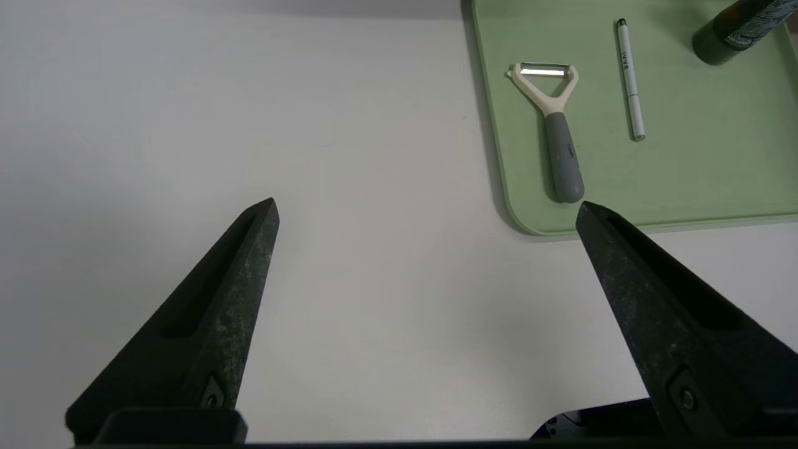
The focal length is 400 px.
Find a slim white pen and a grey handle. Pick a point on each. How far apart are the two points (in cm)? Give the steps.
Slim white pen: pixel (633, 98), depth ≈ 39.9 cm
Grey handle: pixel (569, 184), depth ≈ 34.5 cm
Gap in the image plane ≈ 12.7 cm
Depth gap = 39.9 − 34.5 = 5.4 cm
Distance = √(gap in the image plane² + depth gap²) = √(12.7² + 5.4²) = 13.8 cm
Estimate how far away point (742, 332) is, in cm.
7.7
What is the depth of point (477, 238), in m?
0.34
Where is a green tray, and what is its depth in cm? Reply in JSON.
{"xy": [707, 172], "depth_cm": 40.0}
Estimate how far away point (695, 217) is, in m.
0.38
